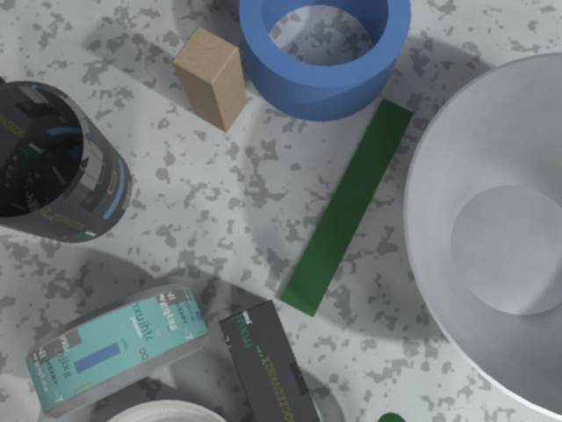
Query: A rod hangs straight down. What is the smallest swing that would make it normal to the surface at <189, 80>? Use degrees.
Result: 90
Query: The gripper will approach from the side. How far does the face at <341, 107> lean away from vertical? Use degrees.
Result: 0
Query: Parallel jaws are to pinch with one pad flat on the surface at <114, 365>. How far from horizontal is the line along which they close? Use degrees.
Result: 80
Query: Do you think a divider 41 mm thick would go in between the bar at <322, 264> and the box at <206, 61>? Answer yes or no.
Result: Yes
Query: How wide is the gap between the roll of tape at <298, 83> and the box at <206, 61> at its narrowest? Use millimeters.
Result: 11
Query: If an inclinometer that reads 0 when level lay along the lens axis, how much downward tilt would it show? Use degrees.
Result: 77
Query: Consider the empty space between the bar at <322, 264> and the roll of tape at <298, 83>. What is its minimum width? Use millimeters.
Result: 4
